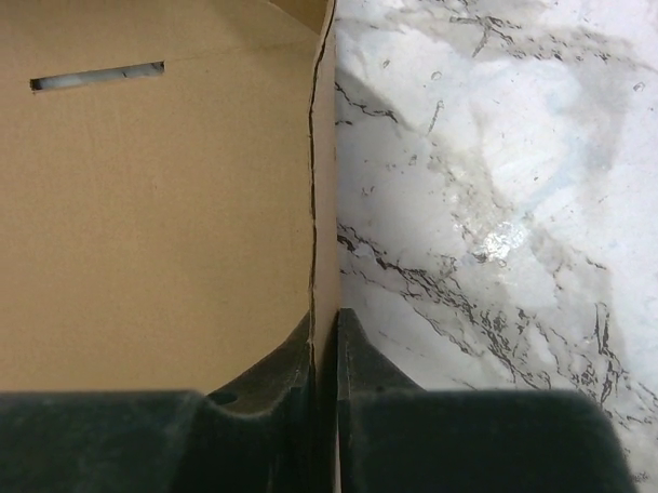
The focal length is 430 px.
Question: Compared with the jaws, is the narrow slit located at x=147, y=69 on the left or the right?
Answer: The answer is left.

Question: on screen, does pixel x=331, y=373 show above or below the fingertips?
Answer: Pixel x=331, y=373 appears below the fingertips in the camera image.

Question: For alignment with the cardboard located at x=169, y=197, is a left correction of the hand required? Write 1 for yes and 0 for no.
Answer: 1

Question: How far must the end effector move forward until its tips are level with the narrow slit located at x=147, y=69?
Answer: 7.8 centimeters ahead.

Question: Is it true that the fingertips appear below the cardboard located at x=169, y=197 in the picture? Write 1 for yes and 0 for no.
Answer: 1.

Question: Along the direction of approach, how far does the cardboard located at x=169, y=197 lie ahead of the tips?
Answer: Around 4.6 centimeters forward.

